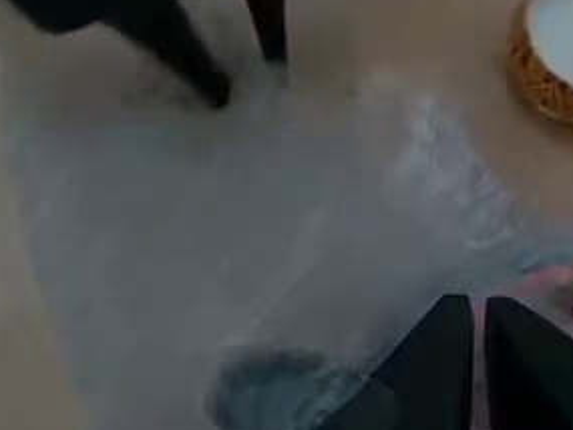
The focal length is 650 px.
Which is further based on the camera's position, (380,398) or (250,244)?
(250,244)

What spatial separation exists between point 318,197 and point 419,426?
19.6 cm

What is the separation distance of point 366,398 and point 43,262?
0.222 metres

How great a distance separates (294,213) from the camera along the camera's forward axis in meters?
0.256

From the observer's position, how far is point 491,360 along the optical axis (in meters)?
0.090

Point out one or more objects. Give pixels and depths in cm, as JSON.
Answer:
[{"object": "bubble wrap", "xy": [368, 230], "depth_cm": 25.0}]

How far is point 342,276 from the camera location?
0.248m

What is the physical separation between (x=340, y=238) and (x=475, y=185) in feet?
0.184

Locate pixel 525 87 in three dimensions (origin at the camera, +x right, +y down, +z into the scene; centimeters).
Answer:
(9.1, -4.9, 23.7)

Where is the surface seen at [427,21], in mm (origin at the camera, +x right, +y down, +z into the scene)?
(58, -81, 264)

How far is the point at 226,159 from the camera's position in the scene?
0.870ft

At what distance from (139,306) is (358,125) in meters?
0.108

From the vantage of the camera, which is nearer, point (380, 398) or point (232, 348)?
point (380, 398)

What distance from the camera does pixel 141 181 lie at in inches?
10.57

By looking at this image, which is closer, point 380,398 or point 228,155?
point 380,398

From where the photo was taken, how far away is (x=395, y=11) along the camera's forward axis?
268 mm

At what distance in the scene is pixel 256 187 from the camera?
0.261 meters

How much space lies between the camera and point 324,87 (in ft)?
0.870
